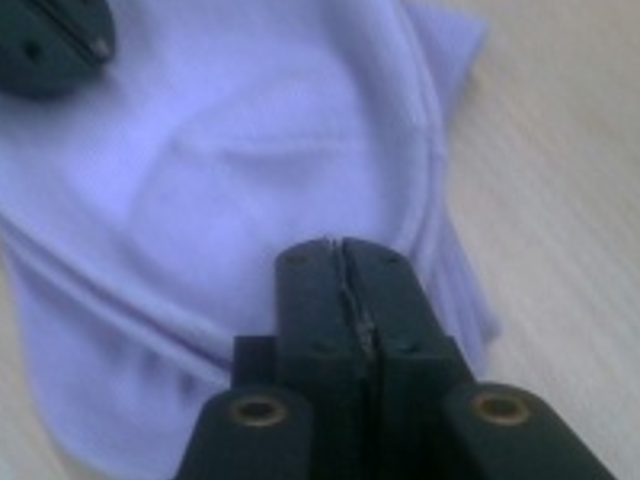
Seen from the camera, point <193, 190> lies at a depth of 11.3 cm.
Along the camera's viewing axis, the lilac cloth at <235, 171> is 11.4 cm out.
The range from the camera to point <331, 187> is 11.3 cm.
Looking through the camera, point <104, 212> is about 11.2 cm away.
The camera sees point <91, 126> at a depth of 11.8 cm.
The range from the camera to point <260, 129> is 11.6 cm.
